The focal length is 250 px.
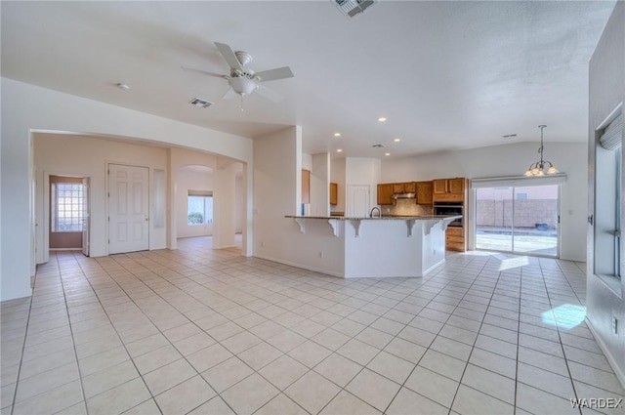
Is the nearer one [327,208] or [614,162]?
[614,162]

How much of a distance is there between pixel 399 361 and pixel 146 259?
20.4ft

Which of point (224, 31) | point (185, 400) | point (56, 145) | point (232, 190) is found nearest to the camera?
point (185, 400)

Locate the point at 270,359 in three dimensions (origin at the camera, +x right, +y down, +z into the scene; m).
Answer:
(-0.37, 1.32, 2.17)

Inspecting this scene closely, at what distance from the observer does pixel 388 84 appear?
346 cm

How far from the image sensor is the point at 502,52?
268 centimetres

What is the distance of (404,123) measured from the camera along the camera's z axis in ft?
16.9

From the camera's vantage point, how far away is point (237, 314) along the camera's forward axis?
3.04 m

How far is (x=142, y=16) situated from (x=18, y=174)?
3.18 metres

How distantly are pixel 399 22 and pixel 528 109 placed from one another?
3551 mm

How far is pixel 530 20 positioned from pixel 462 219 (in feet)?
20.1

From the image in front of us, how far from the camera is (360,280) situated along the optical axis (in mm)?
4441

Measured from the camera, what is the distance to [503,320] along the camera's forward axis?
9.55ft

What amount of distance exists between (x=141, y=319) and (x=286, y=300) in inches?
68.0

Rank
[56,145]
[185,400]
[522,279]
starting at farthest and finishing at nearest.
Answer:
[56,145] > [522,279] > [185,400]

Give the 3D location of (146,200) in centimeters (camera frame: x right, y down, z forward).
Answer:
(-484, -20, 734)

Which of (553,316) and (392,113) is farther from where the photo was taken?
(392,113)

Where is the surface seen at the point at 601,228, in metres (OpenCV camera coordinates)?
(2.93, 0.21, 2.55)

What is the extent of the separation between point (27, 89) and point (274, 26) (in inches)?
153

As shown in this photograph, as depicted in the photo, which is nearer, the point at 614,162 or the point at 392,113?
the point at 614,162

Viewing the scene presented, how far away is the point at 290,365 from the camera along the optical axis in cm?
210

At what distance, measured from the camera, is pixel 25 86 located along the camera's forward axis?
11.6ft

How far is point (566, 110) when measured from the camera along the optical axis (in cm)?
428
